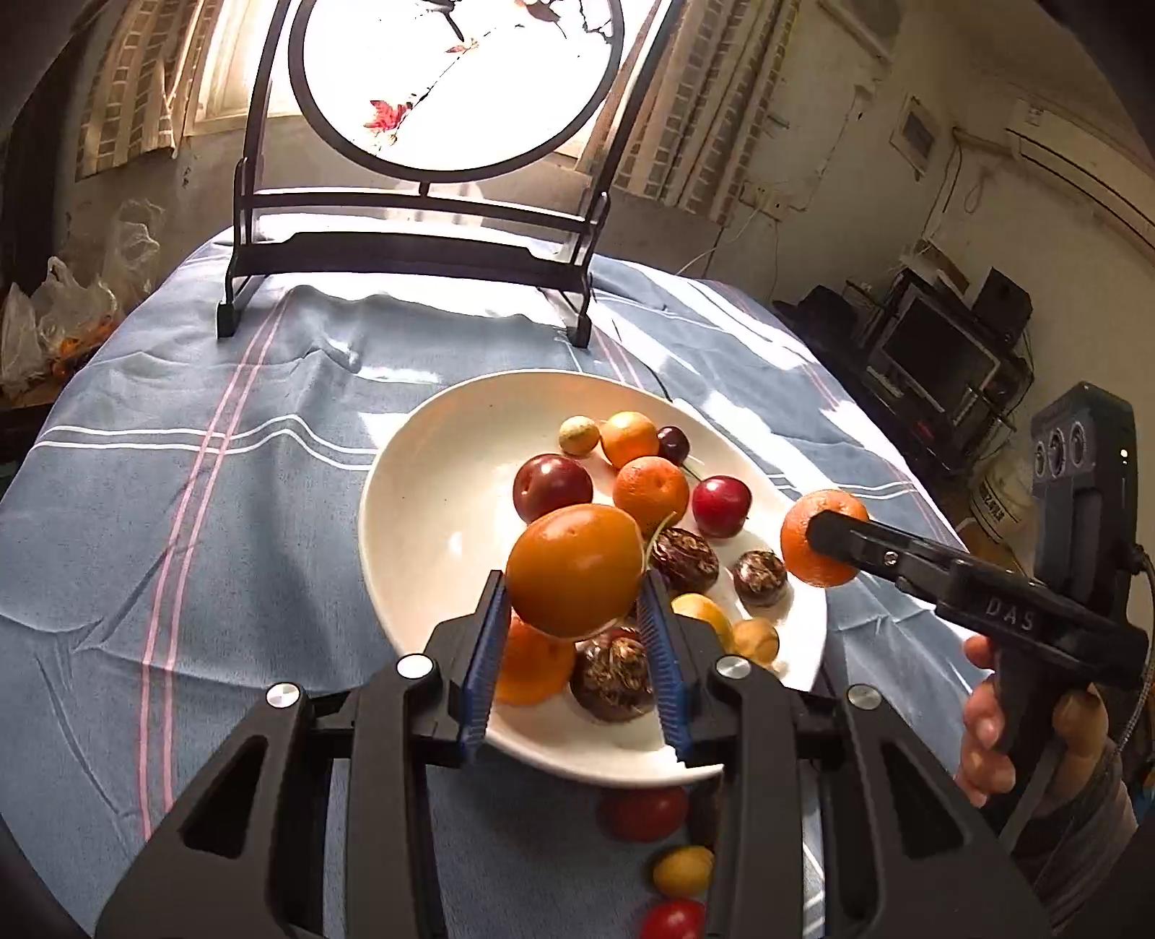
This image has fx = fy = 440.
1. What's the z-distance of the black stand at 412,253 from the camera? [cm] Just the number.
36.7
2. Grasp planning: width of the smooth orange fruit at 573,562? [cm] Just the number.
3.7
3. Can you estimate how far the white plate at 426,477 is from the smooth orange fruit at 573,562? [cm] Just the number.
14.5
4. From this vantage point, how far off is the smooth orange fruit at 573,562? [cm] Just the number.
10.3
